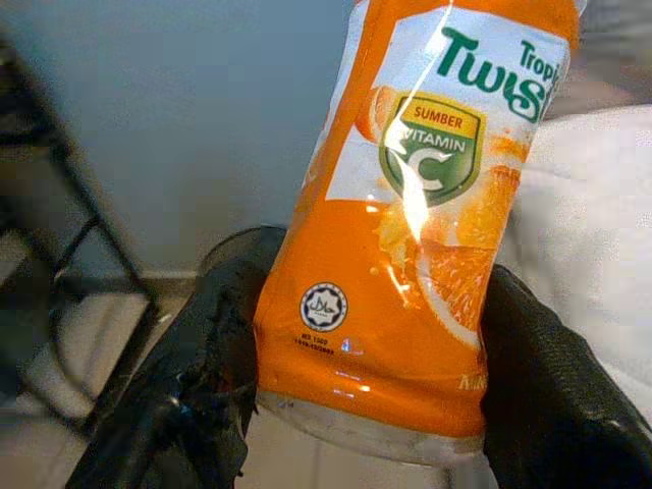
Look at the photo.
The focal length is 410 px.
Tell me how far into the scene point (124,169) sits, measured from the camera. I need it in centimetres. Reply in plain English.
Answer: Point (124,169) has a depth from the camera of 89.1 cm.
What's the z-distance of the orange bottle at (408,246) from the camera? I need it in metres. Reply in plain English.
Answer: The orange bottle at (408,246) lies at roughly 0.072 m from the camera.
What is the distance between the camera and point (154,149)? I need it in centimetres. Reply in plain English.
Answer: The distance between the lens and point (154,149) is 85.3 cm.
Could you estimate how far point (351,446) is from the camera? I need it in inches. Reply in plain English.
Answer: The z-distance from the camera to point (351,446) is 2.8 in.
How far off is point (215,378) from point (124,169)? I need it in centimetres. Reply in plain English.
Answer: The 3D distance between point (124,169) and point (215,378) comes to 94.6 cm.
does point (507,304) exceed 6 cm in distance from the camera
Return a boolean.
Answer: true
